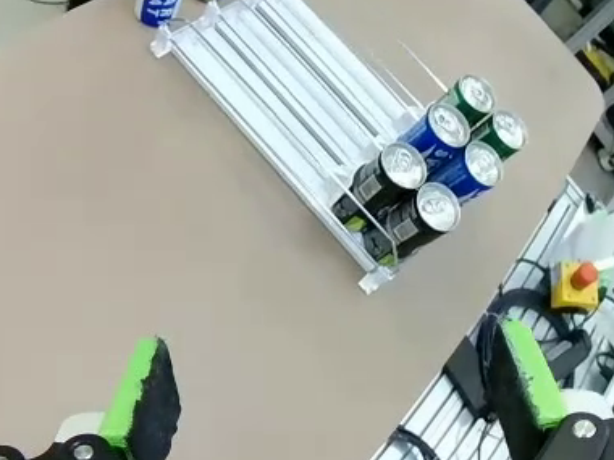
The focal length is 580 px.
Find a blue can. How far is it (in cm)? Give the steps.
Pixel: (441, 133)
Endpoints: (422, 118), (458, 154)
Size in pixels = sqrt((458 - 422)**2 + (154 - 118)**2) = 51 px
True size ~ 5.4 cm
Depth = focal length * true size / size in pixels = 580 * 5.4 / 51 = 61.4 cm
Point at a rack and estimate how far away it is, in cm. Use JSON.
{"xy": [319, 112], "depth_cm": 71.4}
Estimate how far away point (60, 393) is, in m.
0.479
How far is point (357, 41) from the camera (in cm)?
80.0
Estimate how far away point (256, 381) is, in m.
0.556
